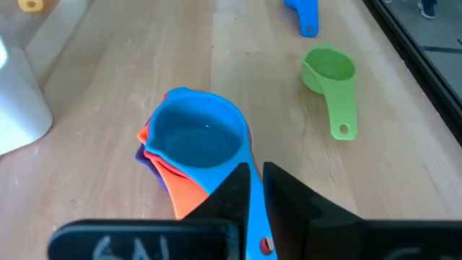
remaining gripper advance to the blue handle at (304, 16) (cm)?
Estimated 31.9cm.

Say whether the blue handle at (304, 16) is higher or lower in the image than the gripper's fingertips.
The blue handle at (304, 16) is higher in the image.

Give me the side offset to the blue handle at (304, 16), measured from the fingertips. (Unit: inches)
4.1in to the right.

